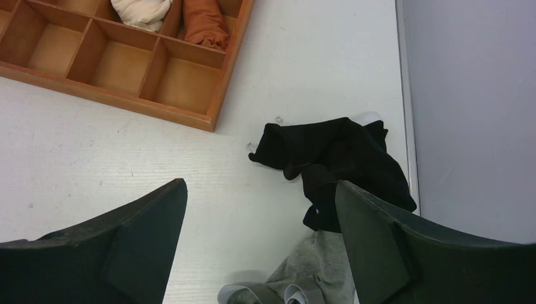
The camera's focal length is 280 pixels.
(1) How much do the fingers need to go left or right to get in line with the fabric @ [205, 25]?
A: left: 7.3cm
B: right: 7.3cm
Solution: A: left: 7.3cm
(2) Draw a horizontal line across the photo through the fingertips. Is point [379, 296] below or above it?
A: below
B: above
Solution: A: below
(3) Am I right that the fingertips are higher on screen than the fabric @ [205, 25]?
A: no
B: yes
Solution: A: no
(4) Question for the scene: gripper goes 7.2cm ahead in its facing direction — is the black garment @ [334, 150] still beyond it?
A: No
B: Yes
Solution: B: Yes
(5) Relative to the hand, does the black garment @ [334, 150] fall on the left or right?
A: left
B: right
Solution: B: right
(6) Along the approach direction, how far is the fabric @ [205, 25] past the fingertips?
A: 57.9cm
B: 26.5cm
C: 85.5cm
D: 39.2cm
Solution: B: 26.5cm
